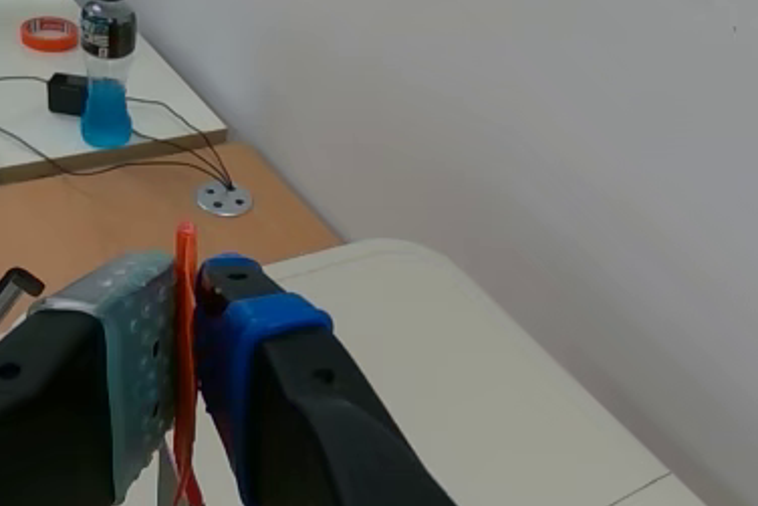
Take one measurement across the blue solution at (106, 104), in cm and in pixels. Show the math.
Actual size ≈ 9.1 cm
Edges: (106, 79), (106, 148)
Apparent size = 148 − 79 = 69 px
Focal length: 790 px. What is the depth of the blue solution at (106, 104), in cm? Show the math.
Depth = focal length × actual size ÷ apparent size = 790 × 9.1 ÷ 69 = 104.2 cm
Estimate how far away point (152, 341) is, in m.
0.117
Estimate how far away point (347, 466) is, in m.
0.073
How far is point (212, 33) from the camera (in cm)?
115.5
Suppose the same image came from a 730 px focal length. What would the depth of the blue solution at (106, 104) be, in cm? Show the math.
Depth = focal length × actual size ÷ apparent size = 730 × 9.1 ÷ 69 = 96.3 cm
